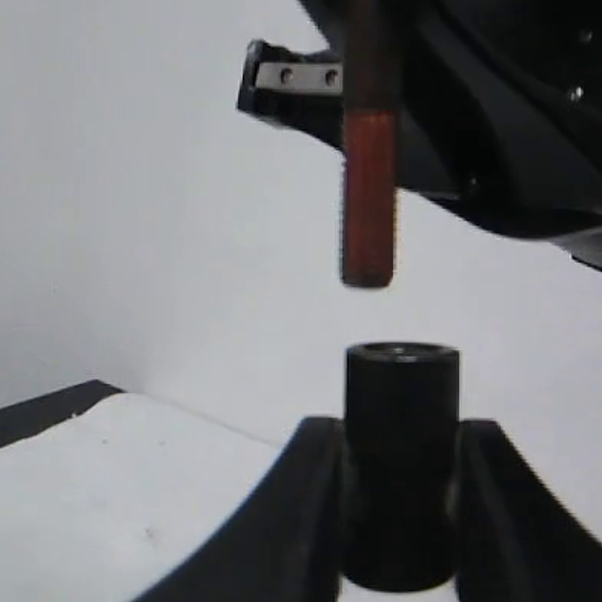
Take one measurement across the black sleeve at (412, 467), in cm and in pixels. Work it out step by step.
Physical size ≈ 1.5 cm
Opposite edges: (349, 466), (453, 468)
Size in the image = √((453 − 349)² + (468 − 466)²) = 104 px
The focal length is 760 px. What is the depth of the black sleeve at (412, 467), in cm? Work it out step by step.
Distance from the camera = focal length × physical size ÷ size in the image = 760 × 1.5 ÷ 104 = 11.0 cm
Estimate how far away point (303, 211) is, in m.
0.723
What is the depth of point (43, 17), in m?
0.783
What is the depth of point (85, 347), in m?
0.858
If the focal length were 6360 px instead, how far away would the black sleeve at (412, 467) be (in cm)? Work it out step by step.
Distance from the camera = focal length × physical size ÷ size in the image = 6360 × 1.5 ÷ 104 = 91.7 cm
